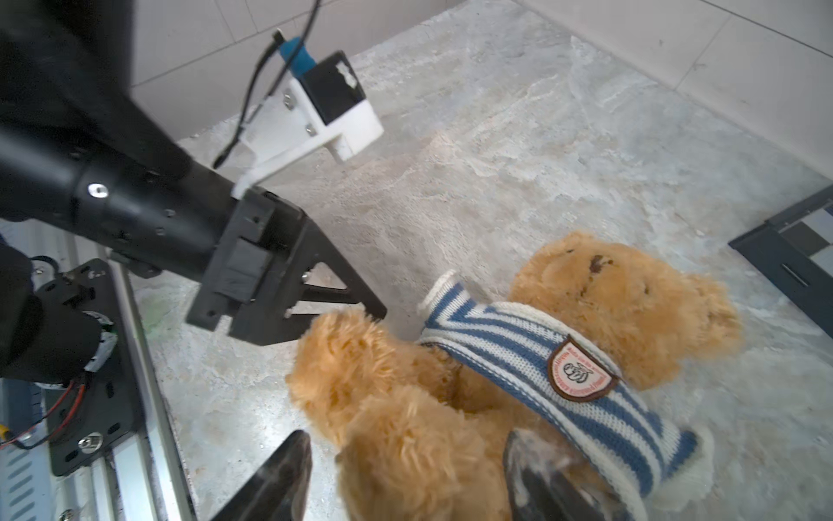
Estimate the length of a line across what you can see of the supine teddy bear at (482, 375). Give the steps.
Actual span ≈ 24.3 cm
Edges: (286, 377), (675, 375)
Span in pixels = √((675 - 286)² + (377 - 375)²) = 389 px
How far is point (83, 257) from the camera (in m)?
0.349
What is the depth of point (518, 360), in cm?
16.7
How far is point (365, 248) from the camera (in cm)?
33.0
